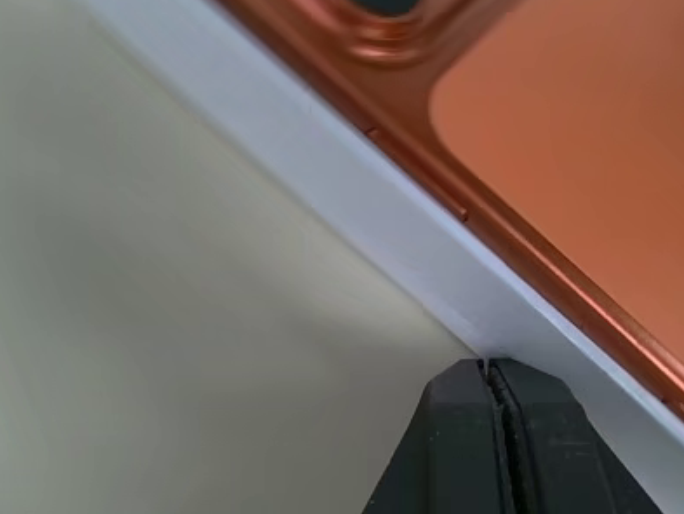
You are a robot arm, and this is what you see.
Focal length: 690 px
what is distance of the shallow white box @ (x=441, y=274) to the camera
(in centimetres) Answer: 9.3 cm
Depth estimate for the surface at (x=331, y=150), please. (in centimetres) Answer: 9.1 cm
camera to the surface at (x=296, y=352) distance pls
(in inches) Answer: 3.9 in
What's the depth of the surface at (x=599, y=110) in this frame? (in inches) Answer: 3.9 in
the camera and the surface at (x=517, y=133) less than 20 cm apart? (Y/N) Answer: Y
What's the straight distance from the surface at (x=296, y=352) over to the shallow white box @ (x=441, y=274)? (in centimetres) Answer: 2.3 cm
